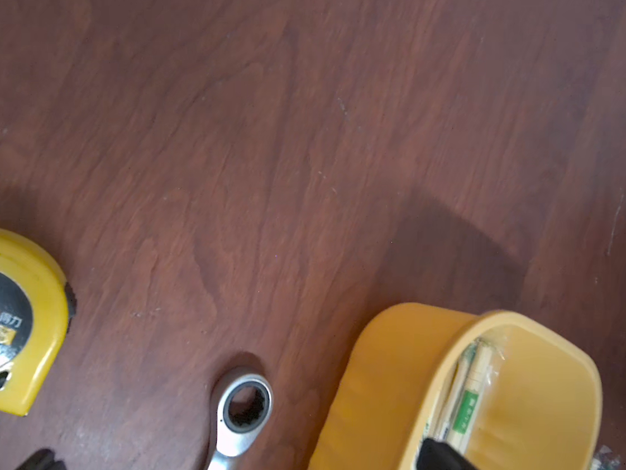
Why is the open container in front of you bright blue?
It isn't blue; it's yellow.
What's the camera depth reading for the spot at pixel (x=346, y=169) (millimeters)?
218 mm
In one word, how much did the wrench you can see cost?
Unknown
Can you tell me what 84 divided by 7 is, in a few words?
It's 12.
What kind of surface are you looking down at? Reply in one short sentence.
It's a dark brown surface with a wood grain.
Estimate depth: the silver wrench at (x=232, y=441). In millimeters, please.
183 mm
